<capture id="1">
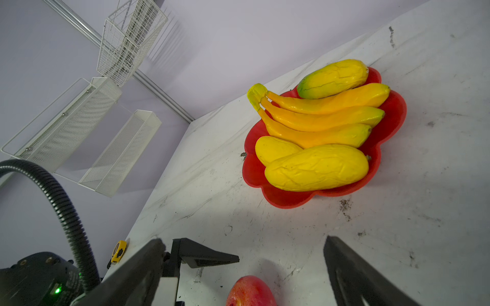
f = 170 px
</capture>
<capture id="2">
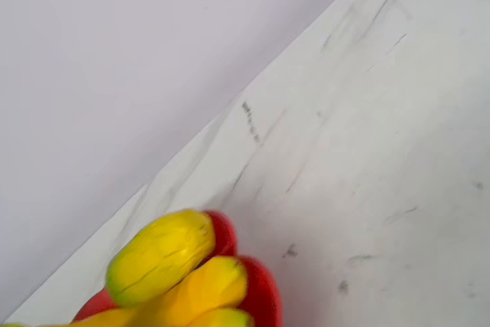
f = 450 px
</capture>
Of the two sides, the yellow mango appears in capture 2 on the left.
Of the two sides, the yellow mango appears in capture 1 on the right.
